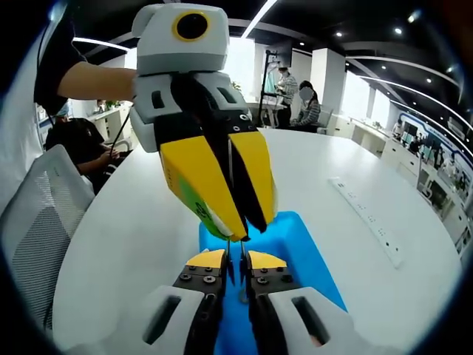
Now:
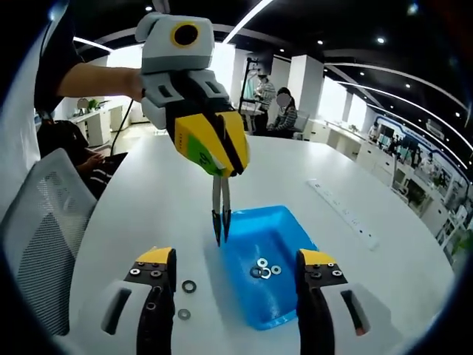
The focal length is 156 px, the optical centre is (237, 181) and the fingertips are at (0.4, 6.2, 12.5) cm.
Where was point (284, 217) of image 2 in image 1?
[294, 225]
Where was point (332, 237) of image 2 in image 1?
[354, 252]
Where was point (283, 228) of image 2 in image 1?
[291, 238]
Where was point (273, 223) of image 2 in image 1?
[280, 232]
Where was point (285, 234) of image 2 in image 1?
[293, 247]
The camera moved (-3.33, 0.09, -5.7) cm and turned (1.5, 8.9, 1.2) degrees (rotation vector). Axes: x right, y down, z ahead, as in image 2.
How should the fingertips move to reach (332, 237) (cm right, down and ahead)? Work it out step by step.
Same point in image 1: (354, 252)
Lens distortion: too large to triangulate
Depth by eye ≈ 26.5 cm
Right of the camera ≈ 19.8 cm
Down from the camera ≈ 11.7 cm
From the fingertips = (right, down, depth) - fingertips = (19.8, 11.7, 26.5) - (0.4, 6.2, 12.5) = (19.4, 5.5, 14.0) cm
Would the fingertips close on that exact spot? no
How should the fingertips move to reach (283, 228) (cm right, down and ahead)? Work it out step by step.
Same point in image 1: (291, 238)
Lens distortion: too large to triangulate
Depth by eye ≈ 25.2 cm
Right of the camera ≈ 7.9 cm
Down from the camera ≈ 8.1 cm
From the fingertips = (right, down, depth) - fingertips = (7.9, 8.1, 25.2) - (0.4, 6.2, 12.5) = (7.5, 1.9, 12.7) cm
Would the fingertips close on that exact spot? no
